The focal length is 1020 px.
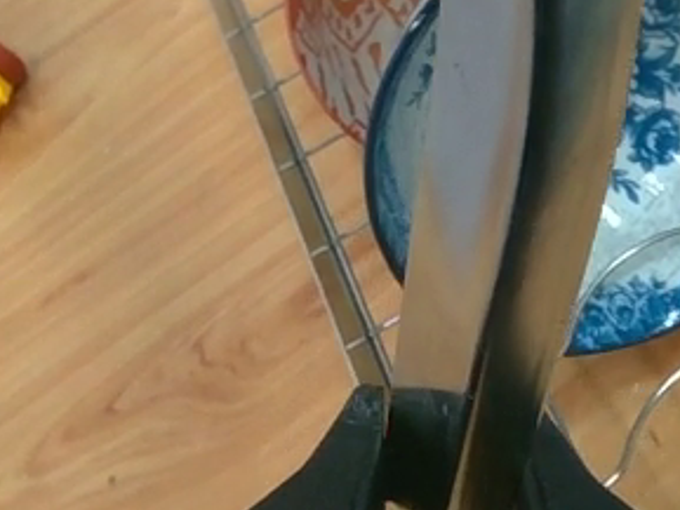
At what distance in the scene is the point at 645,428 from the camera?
28.9 cm

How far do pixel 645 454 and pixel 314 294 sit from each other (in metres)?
0.14

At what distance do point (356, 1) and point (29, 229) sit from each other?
23.8 cm

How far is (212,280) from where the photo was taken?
39.6cm

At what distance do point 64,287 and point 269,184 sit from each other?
0.10 m

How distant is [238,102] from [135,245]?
75 mm

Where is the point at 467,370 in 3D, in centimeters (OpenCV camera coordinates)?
(1.2, 1.1, 9.6)

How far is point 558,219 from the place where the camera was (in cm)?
8.3

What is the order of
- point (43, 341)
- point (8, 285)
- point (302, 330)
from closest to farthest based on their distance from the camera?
point (302, 330)
point (43, 341)
point (8, 285)

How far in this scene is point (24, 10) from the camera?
0.55 metres

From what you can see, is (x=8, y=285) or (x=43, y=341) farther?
(x=8, y=285)

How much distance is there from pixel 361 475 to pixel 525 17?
0.06 metres

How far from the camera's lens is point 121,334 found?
1.320 feet

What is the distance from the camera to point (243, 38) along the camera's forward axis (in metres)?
0.45

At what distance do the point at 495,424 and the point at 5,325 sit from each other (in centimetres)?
36.8

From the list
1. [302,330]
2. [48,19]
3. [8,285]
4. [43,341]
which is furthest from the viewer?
[48,19]

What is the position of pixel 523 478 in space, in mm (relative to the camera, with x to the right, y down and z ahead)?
(20, 24, 106)

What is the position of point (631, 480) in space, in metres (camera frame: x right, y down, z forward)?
(0.084, 0.065, 0.283)

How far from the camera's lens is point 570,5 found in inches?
2.81

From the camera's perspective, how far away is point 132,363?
39.3 centimetres

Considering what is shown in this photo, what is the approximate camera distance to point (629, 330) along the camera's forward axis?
0.27 meters

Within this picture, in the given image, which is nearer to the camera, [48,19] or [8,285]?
[8,285]
